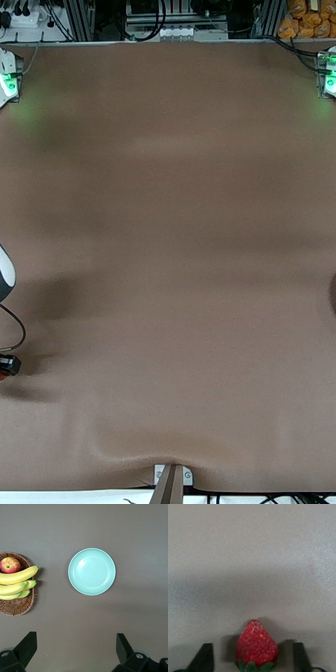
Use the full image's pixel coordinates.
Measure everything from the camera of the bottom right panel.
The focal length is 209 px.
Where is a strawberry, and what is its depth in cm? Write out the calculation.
Location: (256, 649)
Edge pixels: (240, 635), (269, 671)
Apparent span = sqrt((269 - 240)^2 + (671 - 635)^2) = 46 px
Physical span: about 3.3 cm
Depth = focal length * physical span / apparent span = 209 * 3.3 / 46 = 15.0 cm
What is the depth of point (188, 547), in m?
0.168
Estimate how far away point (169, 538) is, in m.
0.169
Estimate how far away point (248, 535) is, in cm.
16.6
